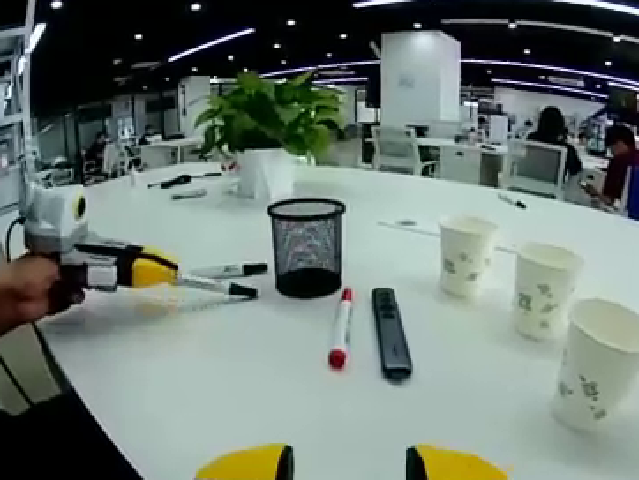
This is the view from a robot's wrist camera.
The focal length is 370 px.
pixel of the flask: Not found
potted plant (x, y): (263,142)
